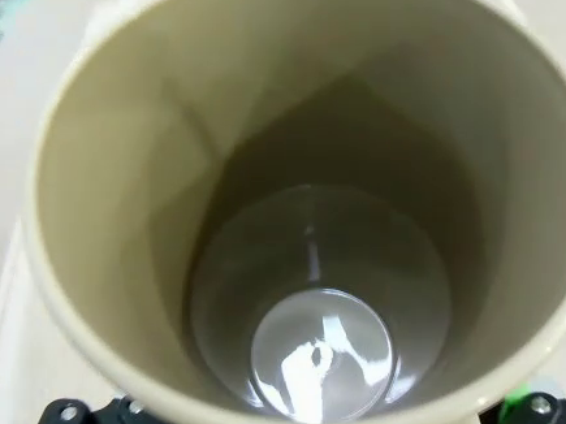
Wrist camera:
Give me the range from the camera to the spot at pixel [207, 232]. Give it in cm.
14.4 cm.

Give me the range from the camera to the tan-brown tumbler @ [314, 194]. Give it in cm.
15.5 cm.

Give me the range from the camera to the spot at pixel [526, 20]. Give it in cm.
31.7 cm.

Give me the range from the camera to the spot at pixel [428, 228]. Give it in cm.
14.6 cm.

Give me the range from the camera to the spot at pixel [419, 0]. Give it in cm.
9.8 cm.

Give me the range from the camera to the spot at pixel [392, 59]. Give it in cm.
11.2 cm.

